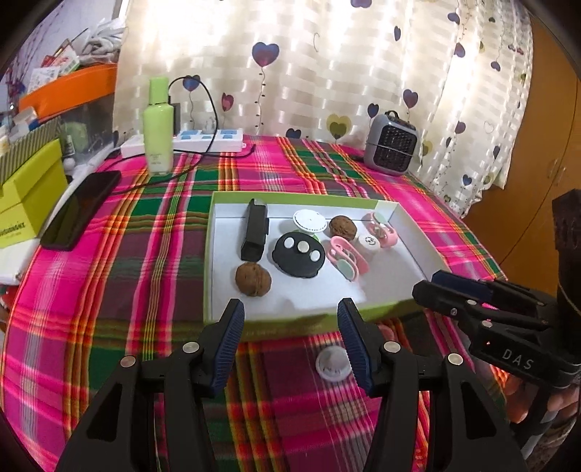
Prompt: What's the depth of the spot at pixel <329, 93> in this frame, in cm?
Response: 48 centimetres

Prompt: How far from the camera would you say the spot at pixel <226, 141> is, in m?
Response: 0.37 metres

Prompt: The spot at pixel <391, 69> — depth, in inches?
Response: 17 inches

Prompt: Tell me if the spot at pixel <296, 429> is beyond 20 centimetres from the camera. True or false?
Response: false

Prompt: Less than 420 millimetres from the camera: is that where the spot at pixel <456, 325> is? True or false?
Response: true

